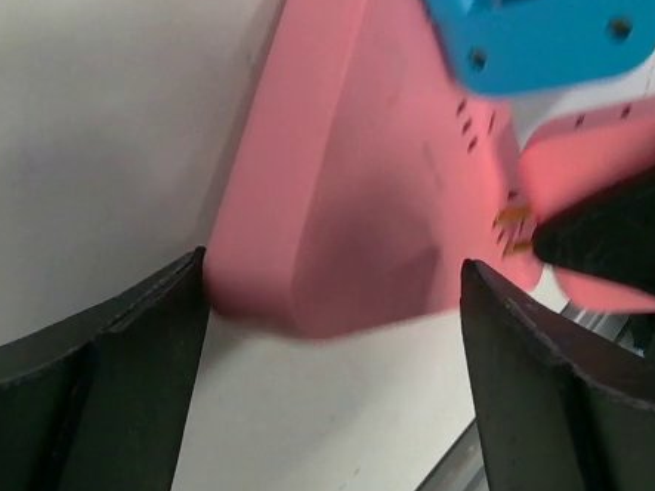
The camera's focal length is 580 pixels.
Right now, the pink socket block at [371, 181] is 2.7 centimeters from the gripper tips.
